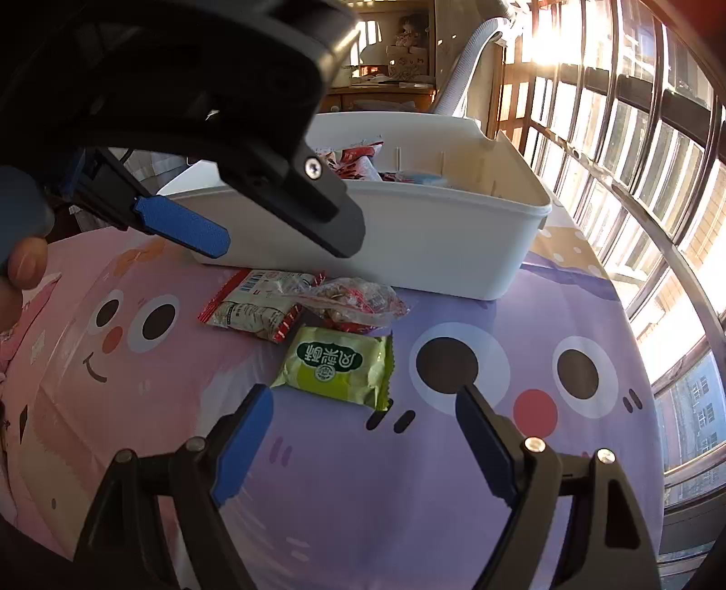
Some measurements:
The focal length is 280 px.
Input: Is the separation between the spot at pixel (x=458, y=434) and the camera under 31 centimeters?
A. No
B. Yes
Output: B.
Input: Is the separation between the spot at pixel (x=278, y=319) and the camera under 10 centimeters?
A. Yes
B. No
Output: B.
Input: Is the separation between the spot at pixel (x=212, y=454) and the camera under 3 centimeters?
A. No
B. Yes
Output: A.
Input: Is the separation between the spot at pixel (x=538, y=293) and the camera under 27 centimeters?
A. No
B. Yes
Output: B.
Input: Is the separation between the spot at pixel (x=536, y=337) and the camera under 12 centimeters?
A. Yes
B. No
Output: B.
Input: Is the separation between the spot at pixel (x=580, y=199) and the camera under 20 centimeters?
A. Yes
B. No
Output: B.
